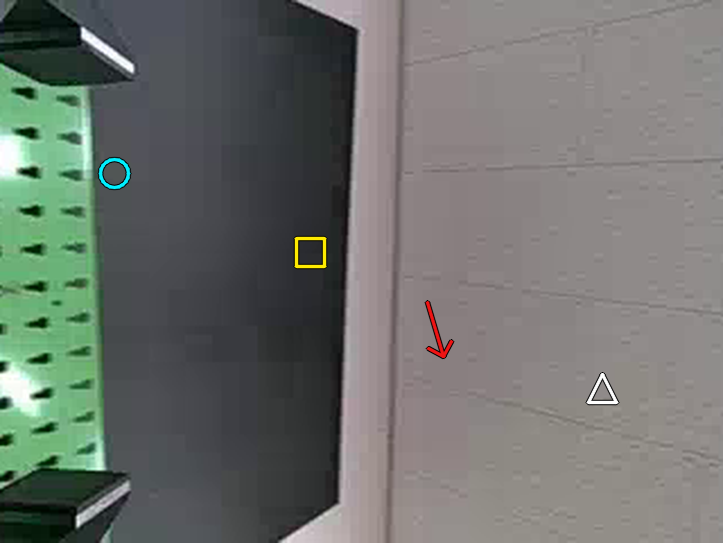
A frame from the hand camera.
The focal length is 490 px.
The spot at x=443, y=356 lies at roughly 1.347 m from the camera.
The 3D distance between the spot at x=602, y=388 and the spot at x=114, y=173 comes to 1.063 m.
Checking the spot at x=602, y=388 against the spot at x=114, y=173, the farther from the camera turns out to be the spot at x=602, y=388.
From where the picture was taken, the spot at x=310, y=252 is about 1.103 m away.
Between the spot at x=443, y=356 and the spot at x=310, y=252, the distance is 0.505 m.
